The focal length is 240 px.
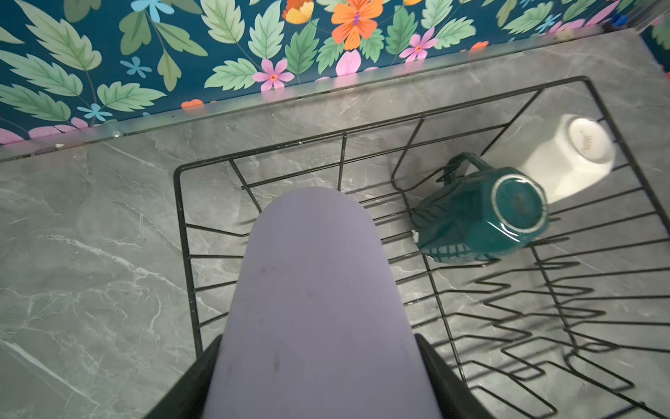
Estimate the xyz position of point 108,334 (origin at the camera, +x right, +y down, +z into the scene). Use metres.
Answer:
(-0.266, 0.137, 0.262)

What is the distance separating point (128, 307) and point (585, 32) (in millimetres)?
867

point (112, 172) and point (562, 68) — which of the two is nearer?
point (112, 172)

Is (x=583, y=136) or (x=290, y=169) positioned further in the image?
(x=290, y=169)

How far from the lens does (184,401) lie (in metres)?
0.060

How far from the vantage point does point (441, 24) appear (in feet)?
1.244

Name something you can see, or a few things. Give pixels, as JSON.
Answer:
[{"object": "lilac tumbler", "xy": [315, 292]}]

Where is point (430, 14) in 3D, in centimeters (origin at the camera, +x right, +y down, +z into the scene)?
(13.8, -26.6, 35.9)

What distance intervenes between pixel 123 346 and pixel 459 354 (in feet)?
1.327

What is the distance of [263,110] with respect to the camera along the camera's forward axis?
35.4 cm

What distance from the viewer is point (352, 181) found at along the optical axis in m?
0.343

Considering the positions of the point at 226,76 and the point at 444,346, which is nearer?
the point at 444,346

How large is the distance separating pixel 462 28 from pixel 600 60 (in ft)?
0.886

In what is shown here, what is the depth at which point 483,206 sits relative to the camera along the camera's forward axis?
0.660 ft

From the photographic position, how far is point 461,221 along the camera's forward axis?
0.219 m

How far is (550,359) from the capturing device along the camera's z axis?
0.316 m

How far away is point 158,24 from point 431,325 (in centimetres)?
46.0

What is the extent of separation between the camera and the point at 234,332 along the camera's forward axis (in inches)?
2.69
